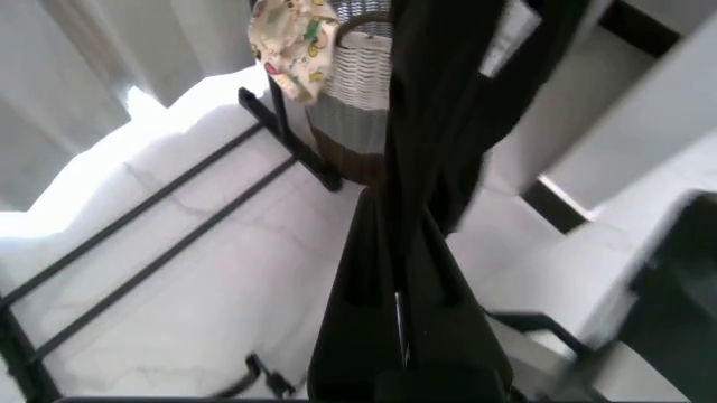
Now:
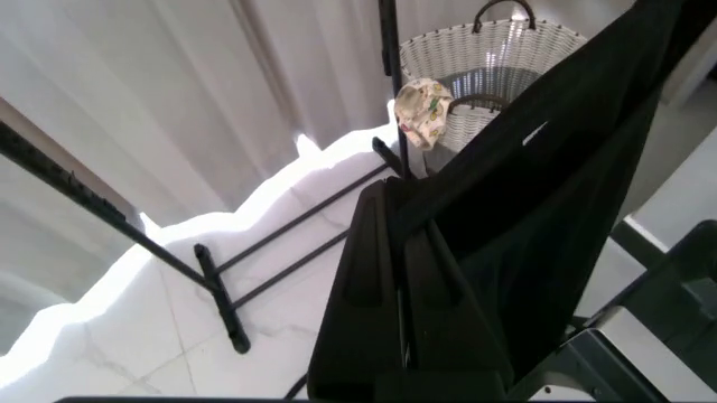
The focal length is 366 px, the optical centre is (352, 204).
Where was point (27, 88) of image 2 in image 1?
out of view
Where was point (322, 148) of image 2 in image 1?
[166, 104]
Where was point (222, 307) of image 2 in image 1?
[15, 362]
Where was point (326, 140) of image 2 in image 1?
[170, 92]
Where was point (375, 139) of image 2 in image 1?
[242, 90]
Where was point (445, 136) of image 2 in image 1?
[333, 81]
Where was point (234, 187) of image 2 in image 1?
[15, 172]
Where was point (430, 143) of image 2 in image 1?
[312, 93]
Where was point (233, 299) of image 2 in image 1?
[37, 343]
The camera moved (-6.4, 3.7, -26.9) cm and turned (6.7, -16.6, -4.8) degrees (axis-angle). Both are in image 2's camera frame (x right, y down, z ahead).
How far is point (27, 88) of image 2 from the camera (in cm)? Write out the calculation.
Match in image 1: out of view, so can't triangulate
Depth ~ 81.0 cm
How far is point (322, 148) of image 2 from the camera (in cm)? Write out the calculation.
Match in image 1: (166, 104)
Lens distortion: small
With the camera's turn undone = (166, 104) rotated by (-6.7, 16.6, 4.8) degrees = (294, 147)
Parallax in x = 294 - 322 = -28 px
Pixels from centre = 294 - 352 = -58 px
Depth = (focal length * move right - pixels from centre * move ahead) / parallax = (366 * (-6.4) - (-58) * (-26.9)) / (-28) = (-2342.4 - 1560.2) / (-28) = -3902.6 / (-28) = 139.4 cm
